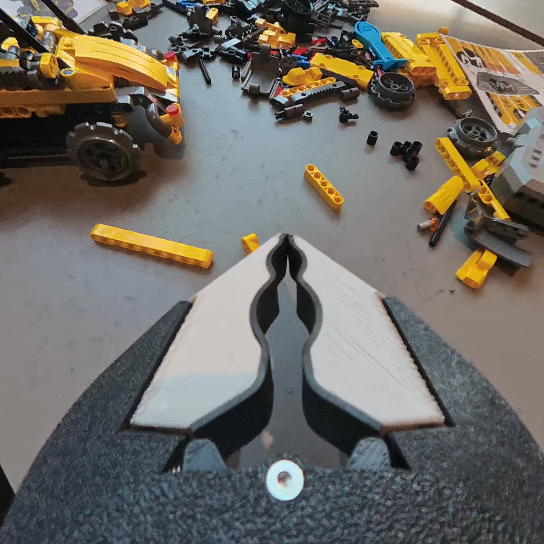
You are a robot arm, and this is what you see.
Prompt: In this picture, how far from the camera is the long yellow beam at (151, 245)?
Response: 0.190 meters

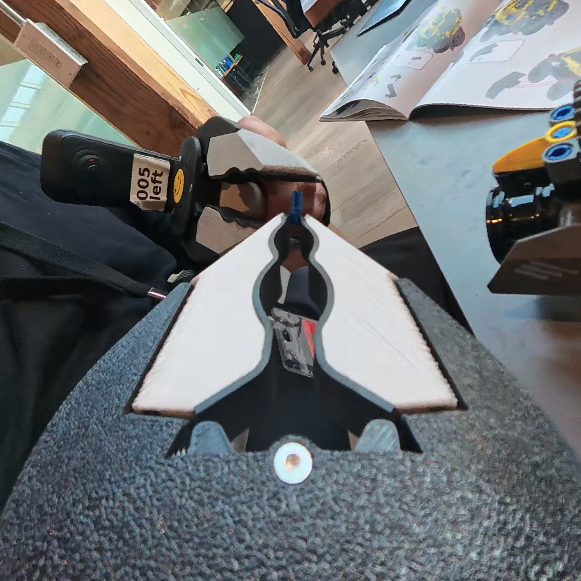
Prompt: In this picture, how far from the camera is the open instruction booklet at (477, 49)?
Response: 0.223 meters

